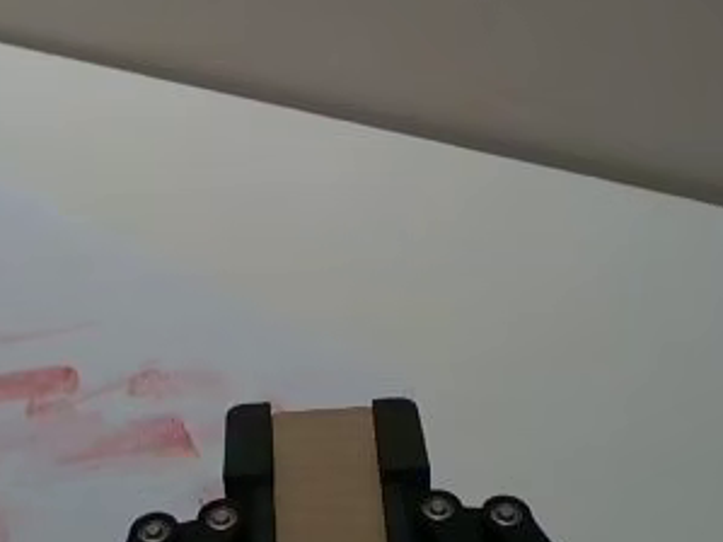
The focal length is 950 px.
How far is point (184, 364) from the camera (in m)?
0.334
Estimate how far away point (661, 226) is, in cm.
37.4
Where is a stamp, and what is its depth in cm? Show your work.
Position in the image: (334, 509)
Opposite edges: (276, 521), (382, 515)
Size in the image = √((382 − 276)² + (521 − 515)²) = 106 px
Physical size ≈ 1.6 cm
Depth = focal length × physical size ÷ size in the image = 950 × 1.6 ÷ 106 = 14.3 cm
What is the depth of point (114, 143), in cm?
43.8
